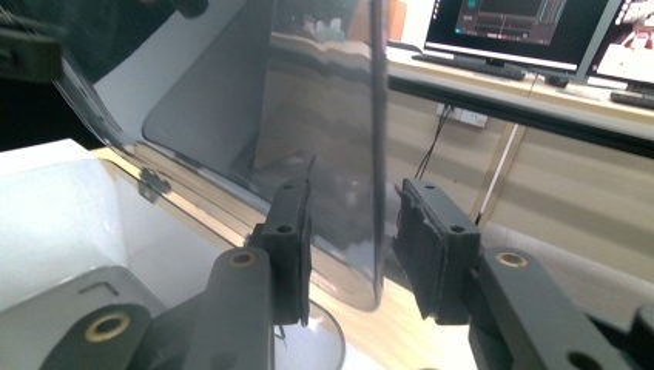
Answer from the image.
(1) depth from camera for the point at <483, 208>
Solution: Looks like 125.6 cm.
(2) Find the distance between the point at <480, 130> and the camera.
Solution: It's 115.7 cm away.
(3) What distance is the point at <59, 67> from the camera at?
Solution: I'd estimate 18.4 cm.
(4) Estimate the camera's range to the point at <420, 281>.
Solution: 8.5 cm or so.
